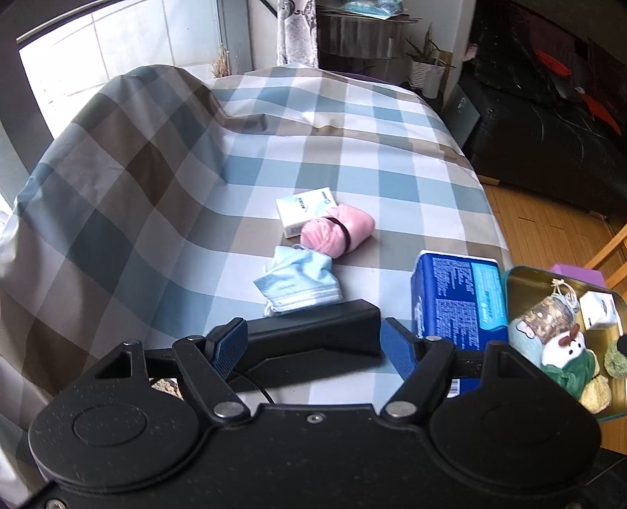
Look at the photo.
need distance the blue mask at [300, 284] to the point at [298, 144]
Roughly is fine. Use a full sentence. The vector from the blue mask at [300, 284] to the point at [298, 144] has a length of 11 inches.
distance camera the blue mask at [300, 284]
Roughly is fine. Use a full sentence. The z-distance from the camera to the blue mask at [300, 284] is 11 inches.
What is the distance between the camera and the point at [399, 336]? Roughly is fine. Use a full sentence. From where the picture was taken, the point at [399, 336] is about 4 inches away.
